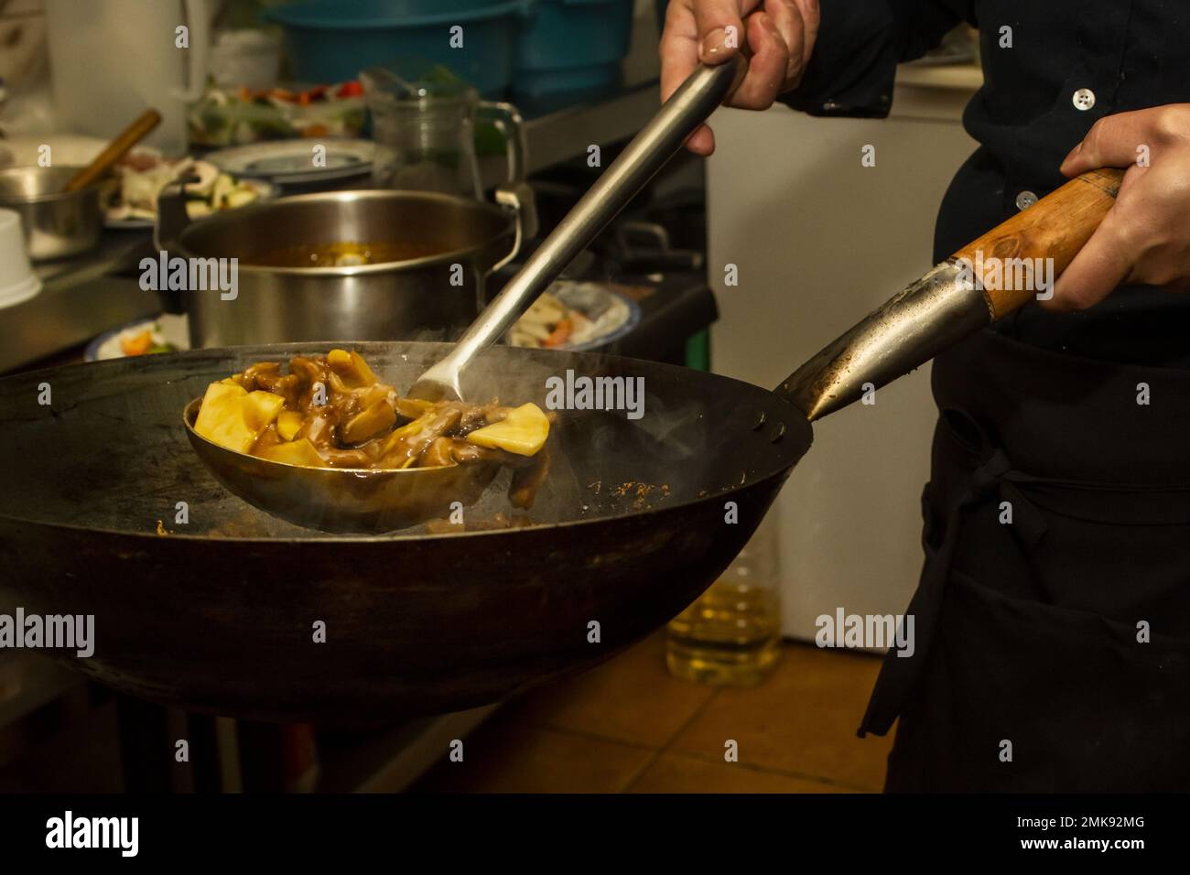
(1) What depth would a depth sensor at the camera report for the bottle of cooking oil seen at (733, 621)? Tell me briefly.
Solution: I'd estimate 221 cm.
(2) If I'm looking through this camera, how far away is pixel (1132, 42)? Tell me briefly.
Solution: That's 125 cm.
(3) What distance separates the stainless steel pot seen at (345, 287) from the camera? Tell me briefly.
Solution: 133 cm or so.
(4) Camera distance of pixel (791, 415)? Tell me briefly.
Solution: 109 cm, roughly.
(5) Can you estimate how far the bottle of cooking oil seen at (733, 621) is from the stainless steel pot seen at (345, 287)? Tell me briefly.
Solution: Roughly 97 cm in a straight line.
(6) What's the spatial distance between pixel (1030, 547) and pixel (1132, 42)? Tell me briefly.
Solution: Estimated: 32 cm.
